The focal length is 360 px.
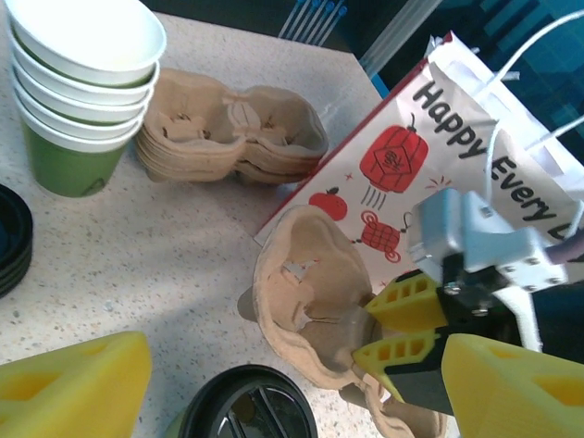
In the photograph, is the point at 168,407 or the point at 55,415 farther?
the point at 168,407

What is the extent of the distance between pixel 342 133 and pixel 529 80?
0.357 metres

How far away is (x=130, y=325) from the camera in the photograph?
12.20 inches

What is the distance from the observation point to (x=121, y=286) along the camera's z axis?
322 millimetres

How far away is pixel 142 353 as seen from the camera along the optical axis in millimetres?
90

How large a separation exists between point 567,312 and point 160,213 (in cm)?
34.5

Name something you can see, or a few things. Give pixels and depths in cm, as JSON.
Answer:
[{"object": "black lid", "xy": [242, 410], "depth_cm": 20.8}]

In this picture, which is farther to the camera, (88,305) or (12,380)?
(88,305)

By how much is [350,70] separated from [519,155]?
0.612m

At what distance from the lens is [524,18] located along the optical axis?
0.644 meters

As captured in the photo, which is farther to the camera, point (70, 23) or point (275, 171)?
point (275, 171)

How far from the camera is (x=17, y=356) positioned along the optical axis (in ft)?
0.853

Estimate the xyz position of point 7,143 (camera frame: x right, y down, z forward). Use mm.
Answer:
(-265, -71, 331)

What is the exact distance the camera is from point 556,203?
25.6 cm

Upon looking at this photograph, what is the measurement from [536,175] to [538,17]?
56.1 centimetres

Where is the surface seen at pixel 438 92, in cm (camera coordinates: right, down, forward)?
(10.2, -8.9, 25.1)

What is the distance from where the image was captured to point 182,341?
0.326m

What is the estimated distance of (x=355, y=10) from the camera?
2.371 ft
